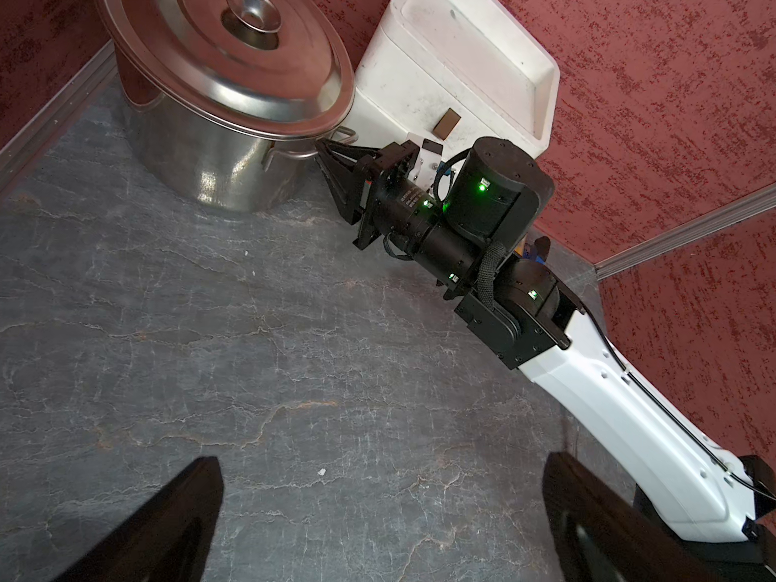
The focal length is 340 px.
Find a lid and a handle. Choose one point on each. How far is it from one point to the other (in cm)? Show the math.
Lid: at (238, 47), depth ~ 34.2 cm
Handle: at (298, 155), depth ~ 39.4 cm
Difference across the image ~ 9.7 cm
Depth difference = 39.4 - 34.2 = 5.2 cm
Distance = sqrt(difference across the image**2 + depth difference**2) = sqrt(9.7**2 + 5.2**2) = 11.0 cm
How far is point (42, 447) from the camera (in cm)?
29.9
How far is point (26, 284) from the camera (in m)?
0.334
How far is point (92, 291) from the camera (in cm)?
35.8
